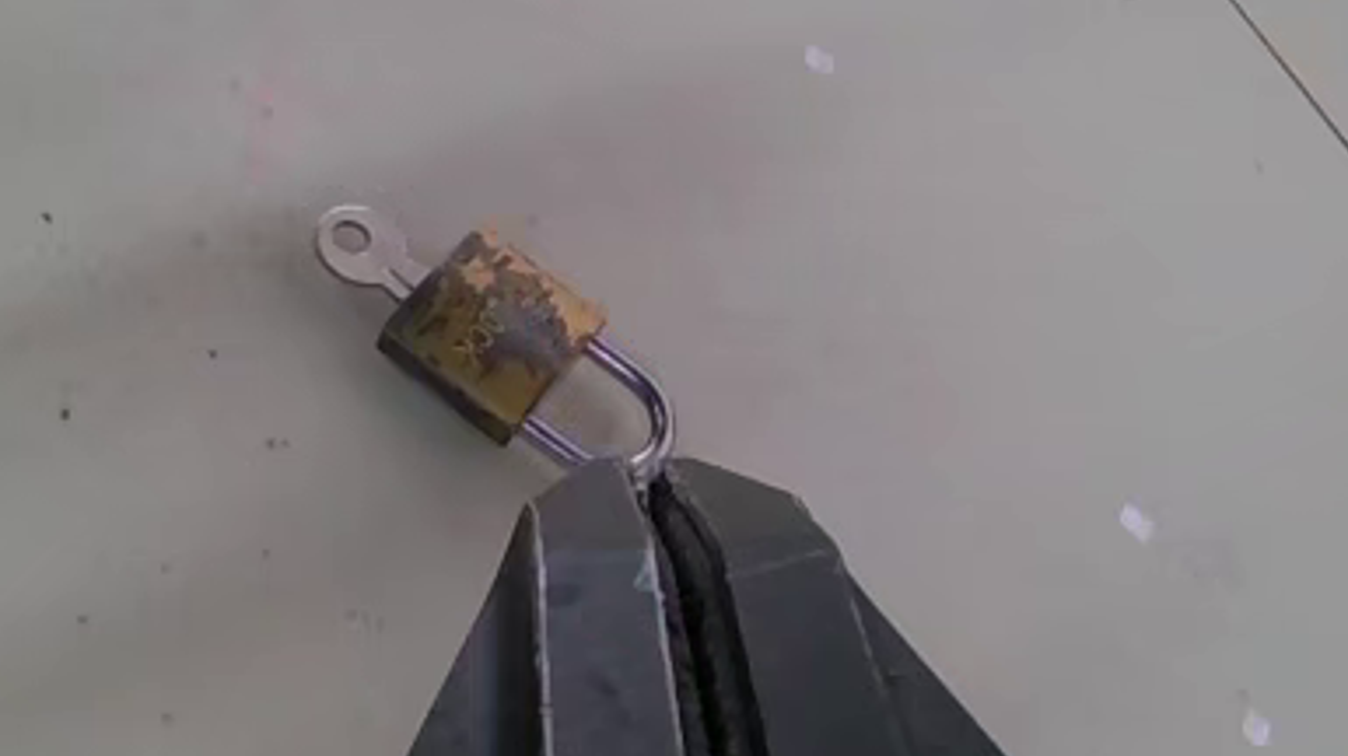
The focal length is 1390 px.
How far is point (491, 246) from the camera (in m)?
0.18
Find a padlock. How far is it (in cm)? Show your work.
Position in the image: (491, 327)
Edge pixels: (448, 403), (541, 272)
Apparent size = √((541 - 448)² + (403 - 272)²) = 161 px
Actual size ≈ 2.1 cm
Depth = focal length × actual size / apparent size = 1390 × 2.1 / 161 = 18.1 cm
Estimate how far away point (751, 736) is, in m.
0.07
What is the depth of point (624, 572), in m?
0.08
